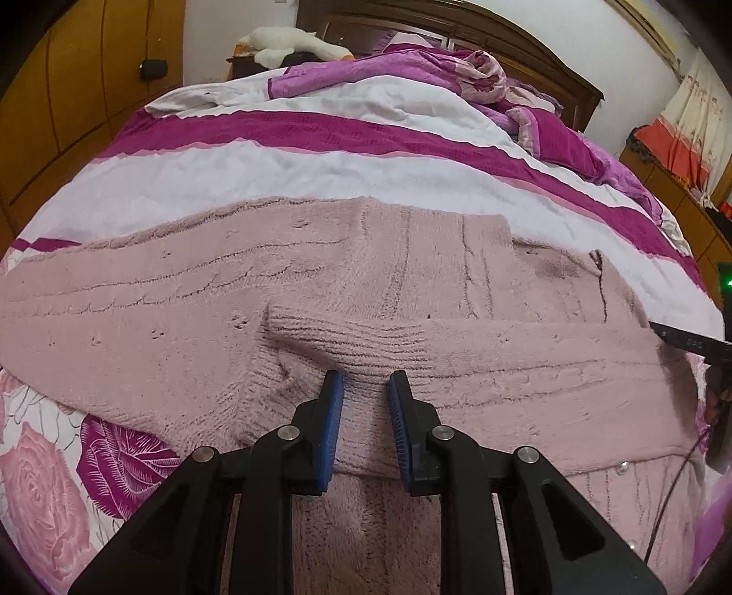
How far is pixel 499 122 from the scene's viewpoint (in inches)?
20.26

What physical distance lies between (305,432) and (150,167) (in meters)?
0.345

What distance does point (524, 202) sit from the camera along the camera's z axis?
28.1 centimetres

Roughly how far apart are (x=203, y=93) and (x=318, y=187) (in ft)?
1.501

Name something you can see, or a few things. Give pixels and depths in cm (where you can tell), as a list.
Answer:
- bedspread (320, 174): 23.5 cm
- folded-over sleeve (481, 366): 13.7 cm
- headboard (525, 41)

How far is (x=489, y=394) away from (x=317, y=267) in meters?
0.116

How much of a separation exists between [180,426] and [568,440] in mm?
194

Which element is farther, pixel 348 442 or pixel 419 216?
pixel 419 216

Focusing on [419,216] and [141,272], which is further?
[419,216]

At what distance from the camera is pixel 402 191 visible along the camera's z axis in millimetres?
238

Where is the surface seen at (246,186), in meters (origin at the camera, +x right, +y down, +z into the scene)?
(-0.103, -0.103, 0.211)

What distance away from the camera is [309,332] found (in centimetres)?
11.7

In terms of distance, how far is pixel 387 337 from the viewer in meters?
0.132

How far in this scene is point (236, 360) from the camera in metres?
0.118

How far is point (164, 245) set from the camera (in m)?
0.157

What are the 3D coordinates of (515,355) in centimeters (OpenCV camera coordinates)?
(8.6, 2.8, 14.4)

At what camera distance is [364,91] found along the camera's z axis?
0.405 m

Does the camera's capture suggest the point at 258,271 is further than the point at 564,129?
No
